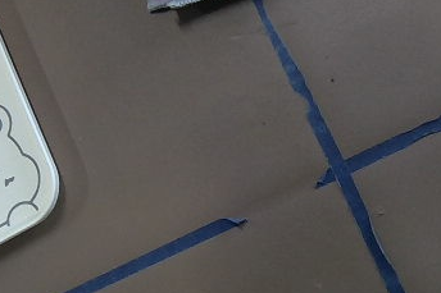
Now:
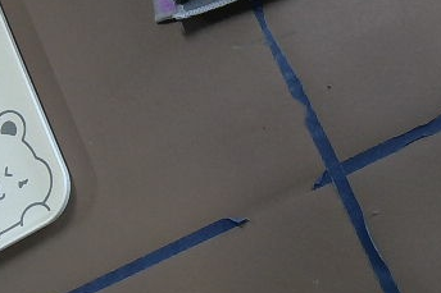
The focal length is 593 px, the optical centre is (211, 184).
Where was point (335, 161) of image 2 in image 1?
[339, 159]
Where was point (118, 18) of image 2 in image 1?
[109, 7]
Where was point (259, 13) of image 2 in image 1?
[258, 1]
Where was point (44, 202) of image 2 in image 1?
[31, 201]
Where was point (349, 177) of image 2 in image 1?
[353, 175]
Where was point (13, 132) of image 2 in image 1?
out of view
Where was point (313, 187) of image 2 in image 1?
[316, 186]
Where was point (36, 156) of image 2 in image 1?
[23, 153]
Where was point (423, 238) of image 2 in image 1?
[432, 240]
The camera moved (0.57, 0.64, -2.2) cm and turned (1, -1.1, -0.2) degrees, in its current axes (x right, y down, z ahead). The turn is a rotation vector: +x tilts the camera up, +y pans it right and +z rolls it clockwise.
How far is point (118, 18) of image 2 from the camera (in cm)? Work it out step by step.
Match in image 1: (109, 7)
Lens distortion: small
With the camera's turn undone = (109, 7) rotated by (-1, 1.1, 0.2) degrees = (122, 18)
Shift in x = 122 - 118 = 4 px, too small to triangulate
Depth ≈ 48.0 cm
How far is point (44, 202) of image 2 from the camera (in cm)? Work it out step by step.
Match in image 1: (31, 201)
Lens distortion: small
With the camera's turn undone = (31, 201) rotated by (-1, 1.1, 0.2) degrees = (43, 211)
Shift in y = 211 - 202 = 9 px, too small to triangulate
Depth ≈ 49.1 cm
